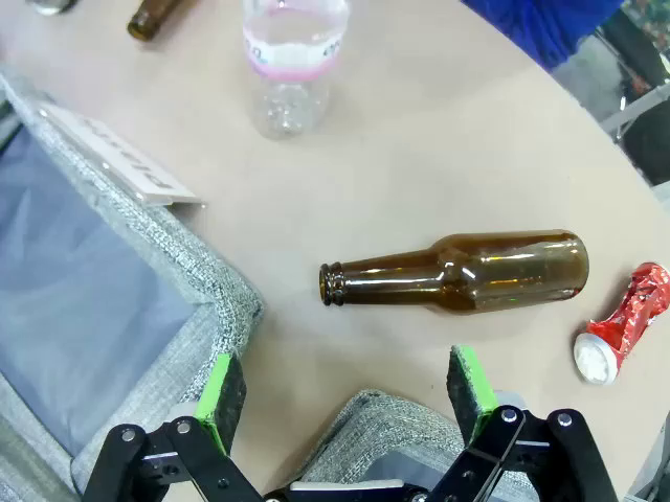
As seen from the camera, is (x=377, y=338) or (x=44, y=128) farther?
(x=377, y=338)

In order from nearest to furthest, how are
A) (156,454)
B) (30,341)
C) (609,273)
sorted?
(156,454), (30,341), (609,273)

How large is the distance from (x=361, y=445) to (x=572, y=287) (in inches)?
7.27

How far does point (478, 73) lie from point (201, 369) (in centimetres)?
32.9

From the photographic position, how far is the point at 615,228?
30.5 cm

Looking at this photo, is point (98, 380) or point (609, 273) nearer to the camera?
point (98, 380)

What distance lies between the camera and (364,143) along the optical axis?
27.5 centimetres

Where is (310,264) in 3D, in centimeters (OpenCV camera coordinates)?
(-1.8, 0.3, 25.8)

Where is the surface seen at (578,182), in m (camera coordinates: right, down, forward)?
(0.230, -0.073, 0.304)

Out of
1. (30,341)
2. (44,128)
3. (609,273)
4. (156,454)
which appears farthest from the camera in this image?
(609,273)

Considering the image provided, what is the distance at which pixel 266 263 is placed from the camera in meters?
0.253

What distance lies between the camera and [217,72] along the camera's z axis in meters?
0.266

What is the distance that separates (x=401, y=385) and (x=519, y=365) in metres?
0.102

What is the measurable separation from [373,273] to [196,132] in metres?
0.166

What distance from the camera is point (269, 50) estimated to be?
0.166 m

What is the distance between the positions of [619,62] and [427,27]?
183.7cm

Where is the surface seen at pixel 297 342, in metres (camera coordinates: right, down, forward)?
(-0.026, 0.056, 0.249)

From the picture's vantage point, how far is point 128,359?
0.224 m

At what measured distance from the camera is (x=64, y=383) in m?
0.214

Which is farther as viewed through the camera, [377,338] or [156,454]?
[377,338]

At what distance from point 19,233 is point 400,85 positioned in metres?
0.331

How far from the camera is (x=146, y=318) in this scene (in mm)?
229

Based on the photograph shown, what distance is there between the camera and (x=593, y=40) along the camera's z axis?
1338 mm
